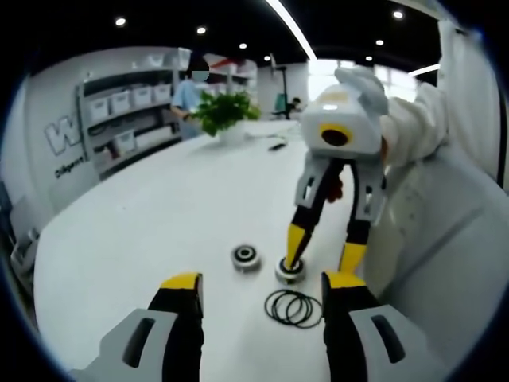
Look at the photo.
[request] What is the 3D position of the green plant relative to the camera, given as x, y, z in m with axes x right, y down, z forward?
[reply] (-0.194, -0.416, 0.753)
[request] in camera coordinates (x right, y down, z forward), what is the position of the small metal wheel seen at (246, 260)? use m.
[reply] (-0.016, 0.087, 0.215)
